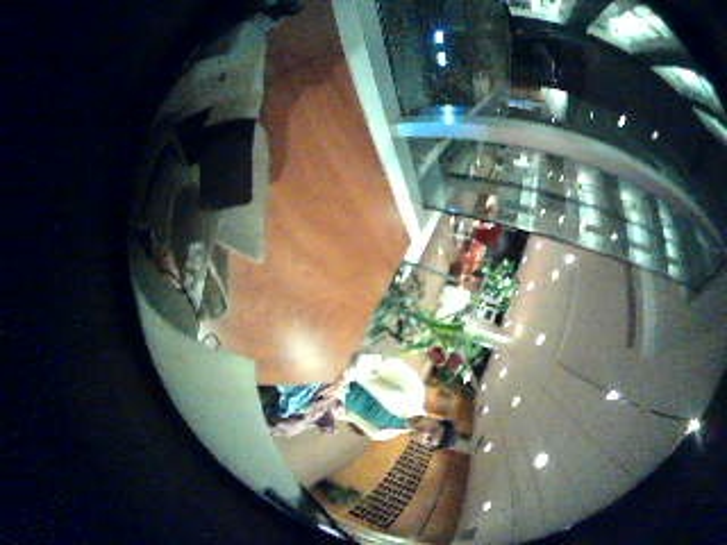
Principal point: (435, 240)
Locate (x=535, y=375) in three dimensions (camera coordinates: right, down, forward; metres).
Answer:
(2.448, 3.362, 3.102)

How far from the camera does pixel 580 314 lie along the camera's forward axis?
9.776 feet

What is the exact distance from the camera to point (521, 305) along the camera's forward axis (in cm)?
485.0

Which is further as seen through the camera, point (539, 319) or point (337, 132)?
point (539, 319)

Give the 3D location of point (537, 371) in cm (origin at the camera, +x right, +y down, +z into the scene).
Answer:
(250.1, 324.6, 313.2)

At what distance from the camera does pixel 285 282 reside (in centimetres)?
24.9

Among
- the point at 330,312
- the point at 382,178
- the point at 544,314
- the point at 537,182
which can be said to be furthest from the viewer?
the point at 544,314

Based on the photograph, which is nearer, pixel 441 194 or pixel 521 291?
pixel 441 194

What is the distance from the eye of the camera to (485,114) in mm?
648

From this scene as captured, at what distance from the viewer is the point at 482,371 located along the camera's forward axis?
5.426m

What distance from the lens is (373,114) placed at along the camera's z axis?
0.601m

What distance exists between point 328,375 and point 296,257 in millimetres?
402

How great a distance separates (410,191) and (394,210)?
567 millimetres

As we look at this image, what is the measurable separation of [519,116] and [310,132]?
0.762 metres

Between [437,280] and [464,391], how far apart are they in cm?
545.3

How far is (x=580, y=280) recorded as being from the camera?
10.961 feet

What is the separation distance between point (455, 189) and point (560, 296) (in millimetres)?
4461

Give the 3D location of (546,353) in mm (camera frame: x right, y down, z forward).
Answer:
(2710, 2781, 3225)

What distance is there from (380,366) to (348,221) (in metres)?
0.892

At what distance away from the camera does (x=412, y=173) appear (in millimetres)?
1024

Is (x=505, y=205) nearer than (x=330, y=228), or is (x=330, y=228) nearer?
(x=330, y=228)

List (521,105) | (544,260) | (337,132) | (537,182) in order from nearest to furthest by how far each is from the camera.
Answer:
(337,132), (521,105), (537,182), (544,260)

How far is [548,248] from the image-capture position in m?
4.737
